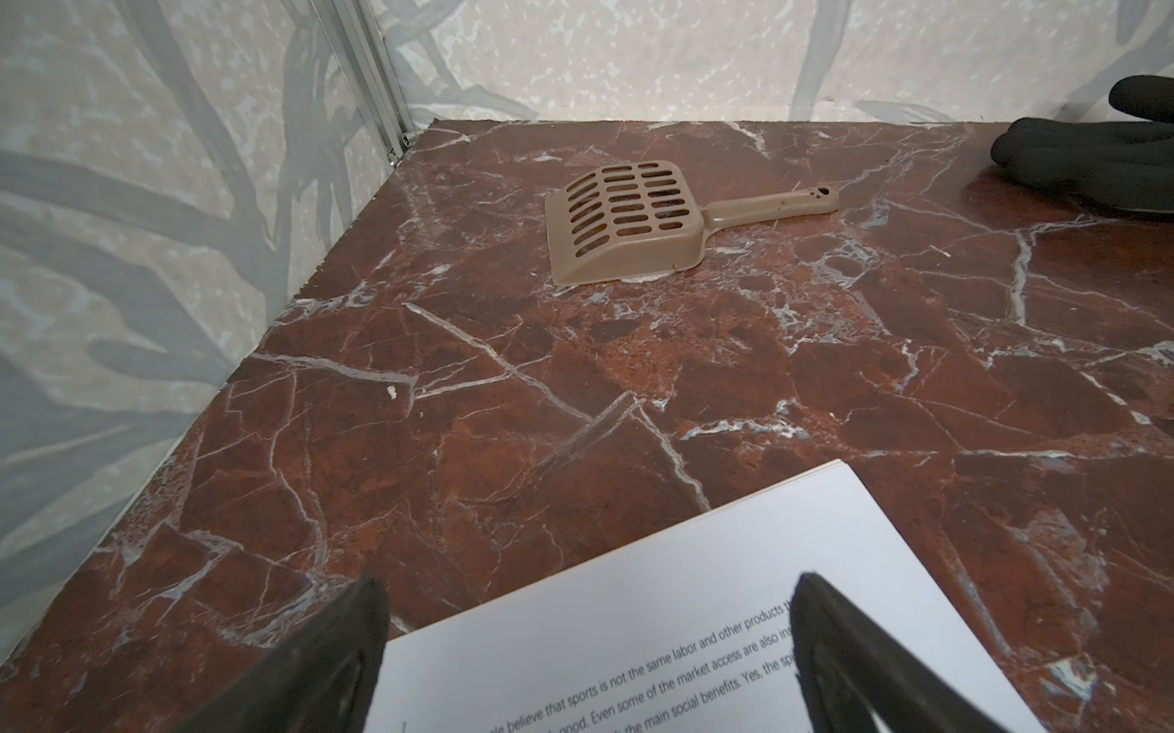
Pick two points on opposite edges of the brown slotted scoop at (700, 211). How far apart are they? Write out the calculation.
True span ≈ 19.3 cm
Opposite edges: (547, 230), (837, 195)
Span in the image = √((837 − 547)² + (230 − 195)²) = 292 px
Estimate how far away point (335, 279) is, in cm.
27.1
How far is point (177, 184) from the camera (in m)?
0.26
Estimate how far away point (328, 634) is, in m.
0.08
